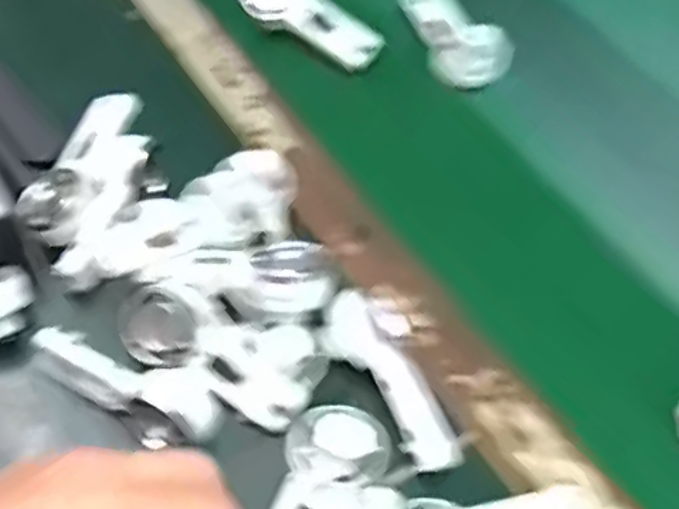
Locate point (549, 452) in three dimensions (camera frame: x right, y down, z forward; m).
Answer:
(0.096, 0.095, 0.404)

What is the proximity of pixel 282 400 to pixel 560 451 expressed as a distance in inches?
5.32

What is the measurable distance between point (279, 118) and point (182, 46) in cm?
8.9

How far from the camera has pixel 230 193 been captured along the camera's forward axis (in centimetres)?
39.9

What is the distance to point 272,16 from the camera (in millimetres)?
531

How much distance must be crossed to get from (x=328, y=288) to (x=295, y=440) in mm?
72

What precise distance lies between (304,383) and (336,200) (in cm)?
12.7

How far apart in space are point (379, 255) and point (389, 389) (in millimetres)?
101

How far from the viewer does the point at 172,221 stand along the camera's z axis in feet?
1.291

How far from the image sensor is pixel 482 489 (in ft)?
1.274

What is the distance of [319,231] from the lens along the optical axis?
450 millimetres

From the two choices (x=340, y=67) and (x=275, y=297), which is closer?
(x=275, y=297)

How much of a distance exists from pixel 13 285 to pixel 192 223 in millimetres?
94

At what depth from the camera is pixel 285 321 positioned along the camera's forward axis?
0.382 m

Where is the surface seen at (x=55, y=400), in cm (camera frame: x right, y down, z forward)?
(-13.8, 7.1, 36.6)

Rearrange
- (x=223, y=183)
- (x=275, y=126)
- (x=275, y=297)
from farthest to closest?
(x=275, y=126) → (x=223, y=183) → (x=275, y=297)

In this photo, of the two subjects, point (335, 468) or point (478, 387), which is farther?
point (478, 387)

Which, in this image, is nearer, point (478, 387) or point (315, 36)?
point (478, 387)

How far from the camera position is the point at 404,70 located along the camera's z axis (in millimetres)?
550

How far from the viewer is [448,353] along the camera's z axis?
0.427 m

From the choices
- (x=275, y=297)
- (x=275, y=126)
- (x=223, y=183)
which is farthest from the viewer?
(x=275, y=126)

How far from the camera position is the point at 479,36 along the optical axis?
550 mm

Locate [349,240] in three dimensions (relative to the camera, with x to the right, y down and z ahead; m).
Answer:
(0.003, -0.008, 0.458)
